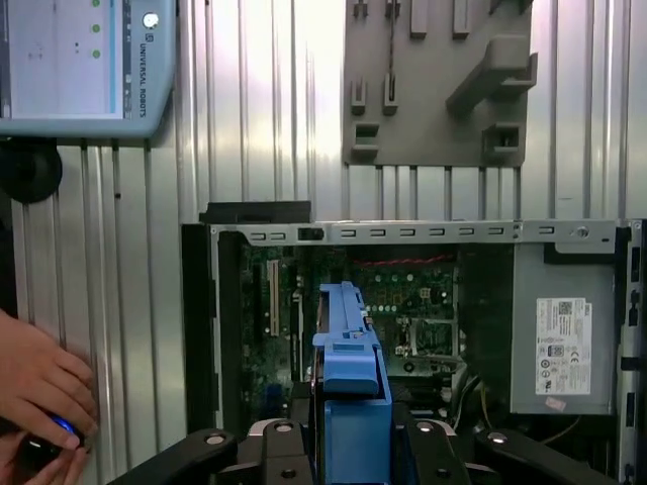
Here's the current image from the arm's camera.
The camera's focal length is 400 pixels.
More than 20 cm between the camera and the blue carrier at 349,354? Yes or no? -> No
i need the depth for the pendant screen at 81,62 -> 45.1 cm
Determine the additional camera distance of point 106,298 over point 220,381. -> 18.1 cm
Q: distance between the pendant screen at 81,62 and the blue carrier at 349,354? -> 49.1 cm
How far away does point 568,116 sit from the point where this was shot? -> 45.7 cm
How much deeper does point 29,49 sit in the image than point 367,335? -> 29.5 cm
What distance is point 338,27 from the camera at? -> 46.5 cm
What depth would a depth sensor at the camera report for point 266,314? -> 45.8 cm
